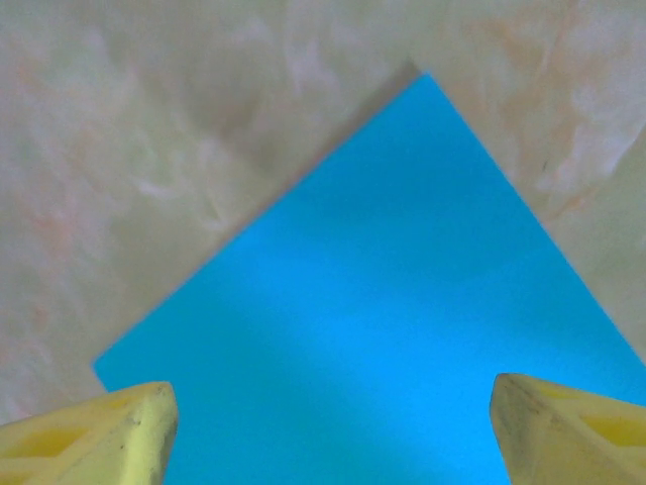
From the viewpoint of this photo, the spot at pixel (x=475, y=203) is 10.9 centimetres away.
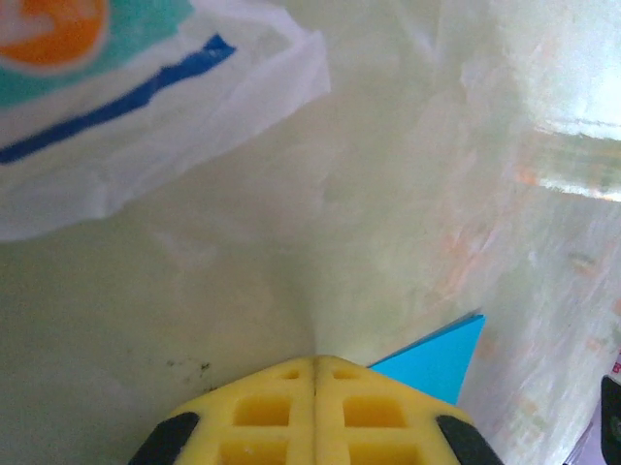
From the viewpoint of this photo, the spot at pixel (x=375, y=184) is 8.7 centimetres away.
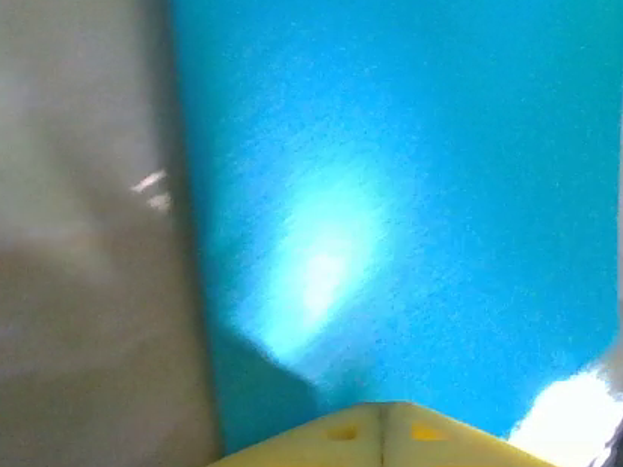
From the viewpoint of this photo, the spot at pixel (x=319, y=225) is 7.5 centimetres away.
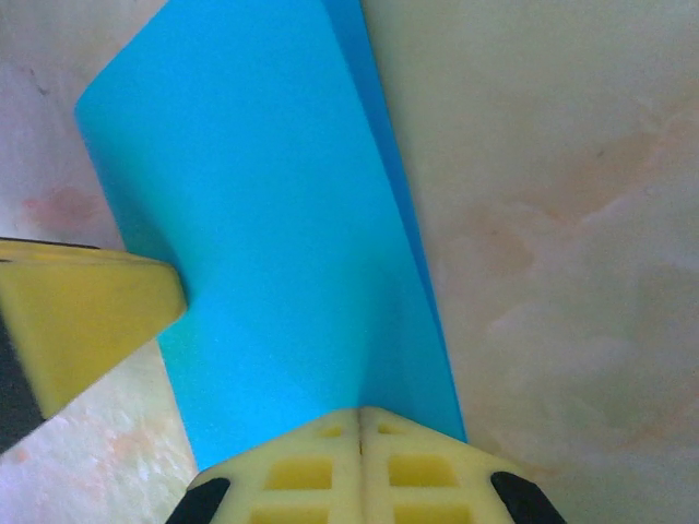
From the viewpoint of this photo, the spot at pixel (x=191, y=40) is 9.0 centimetres away.
